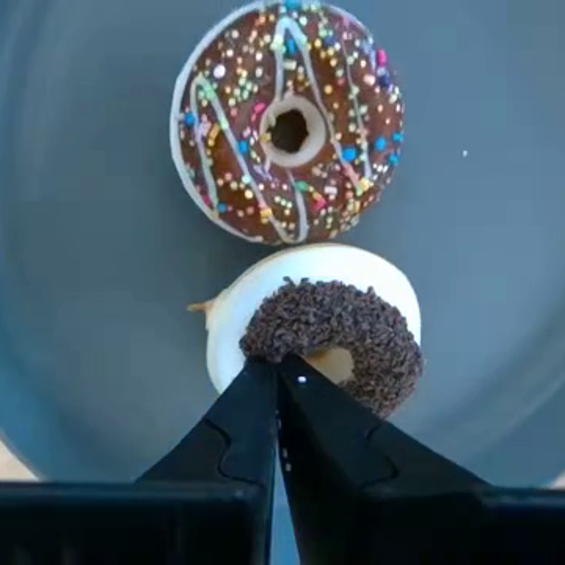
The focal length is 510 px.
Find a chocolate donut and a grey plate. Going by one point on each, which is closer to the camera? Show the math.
Chocolate donut: at (287, 109), depth ≈ 10.1 cm
Grey plate: at (542, 233), depth ≈ 14.1 cm
Depths: 10.1 < 14.1
Closer to the camera: chocolate donut
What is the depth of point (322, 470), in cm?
6.9
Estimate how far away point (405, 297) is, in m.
0.12
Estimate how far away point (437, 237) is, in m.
0.14
